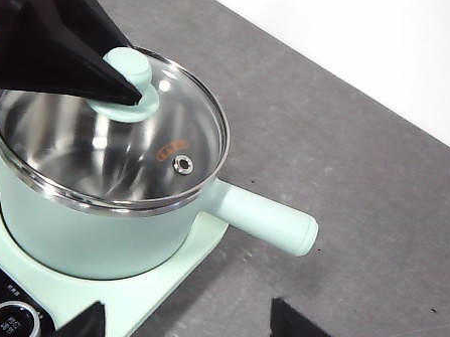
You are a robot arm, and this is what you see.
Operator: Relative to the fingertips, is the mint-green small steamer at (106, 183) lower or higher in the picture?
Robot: higher
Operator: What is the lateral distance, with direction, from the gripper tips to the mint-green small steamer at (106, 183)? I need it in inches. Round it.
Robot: 2 in left
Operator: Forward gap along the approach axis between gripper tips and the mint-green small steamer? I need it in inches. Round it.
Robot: 8 in
